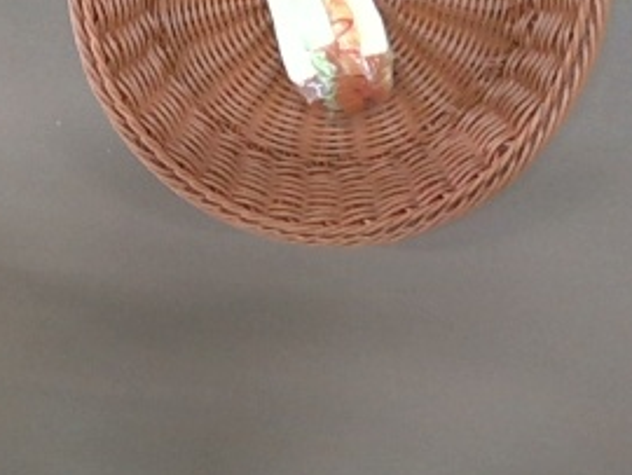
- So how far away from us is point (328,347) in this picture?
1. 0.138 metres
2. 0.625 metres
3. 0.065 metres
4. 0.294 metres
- 2
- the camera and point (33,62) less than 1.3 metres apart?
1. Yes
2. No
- 1
